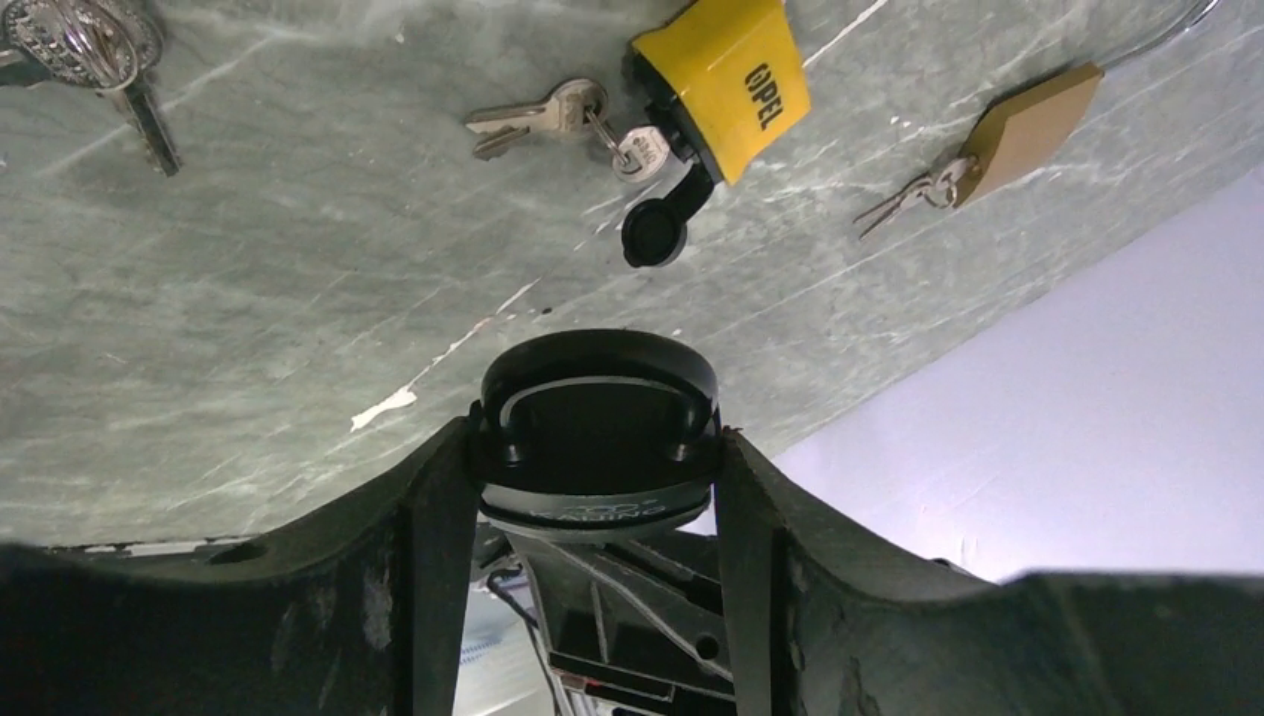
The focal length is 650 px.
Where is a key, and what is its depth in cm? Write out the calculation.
Position in the image: (555, 115)
Opposite edges: (487, 136), (607, 96)
Size in the image = √((607 − 487)² + (136 − 96)²) = 126 px
Physical size ≈ 3.6 cm
Distance = focal length × physical size / size in the image = 650 × 3.6 / 126 = 18.6 cm
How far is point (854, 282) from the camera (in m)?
0.41
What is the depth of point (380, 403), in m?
0.28
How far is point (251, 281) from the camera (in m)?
0.19
